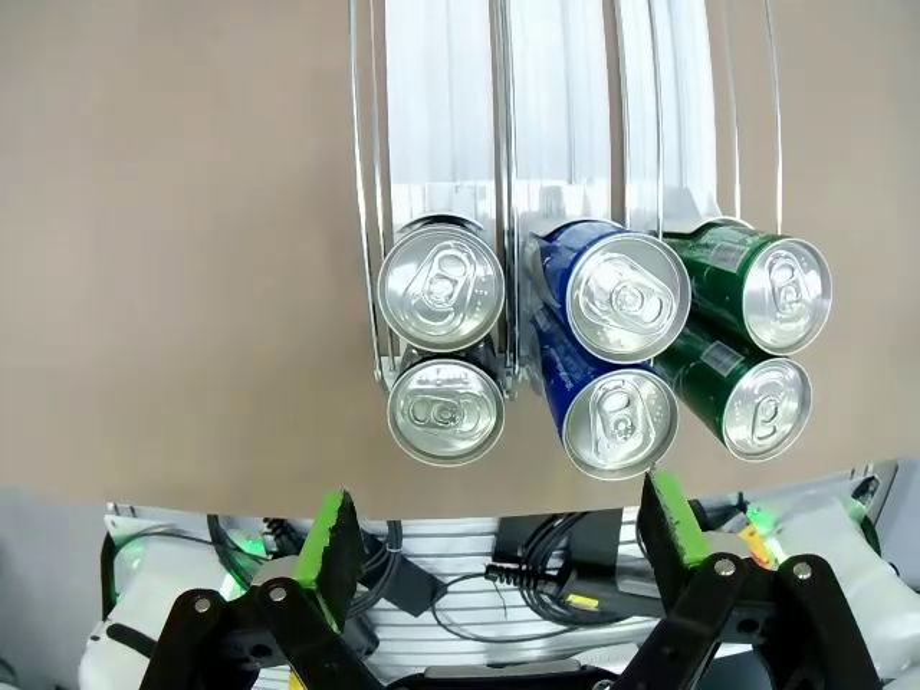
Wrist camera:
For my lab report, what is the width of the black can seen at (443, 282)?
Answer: Roughly 5.1 cm.
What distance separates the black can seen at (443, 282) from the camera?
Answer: Around 20.7 cm.
